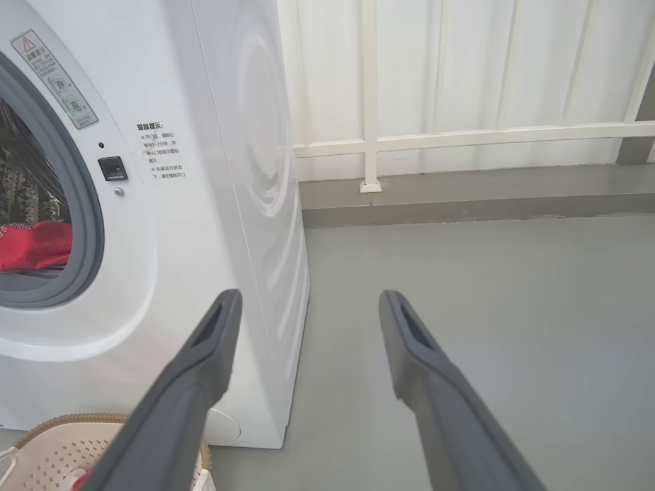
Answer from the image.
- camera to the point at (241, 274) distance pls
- The point at (241, 274) is at a depth of 35.2 centimeters.
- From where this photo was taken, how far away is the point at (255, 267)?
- The point at (255, 267) lies at roughly 40.1 centimeters from the camera.
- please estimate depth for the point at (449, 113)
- The z-distance from the camera to the point at (449, 113) is 106.7 centimeters.
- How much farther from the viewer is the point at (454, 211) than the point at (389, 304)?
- How much farther the point at (454, 211) is than the point at (389, 304) from the camera: 96.9 centimeters.
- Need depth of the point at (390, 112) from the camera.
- Along the camera's viewing axis, the point at (390, 112) is 106.3 centimeters out.
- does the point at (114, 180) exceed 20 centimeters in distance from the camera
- yes
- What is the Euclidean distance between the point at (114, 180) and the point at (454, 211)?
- Measured in 3D, the distance from the point at (114, 180) to the point at (454, 211) is 95.1 centimeters.
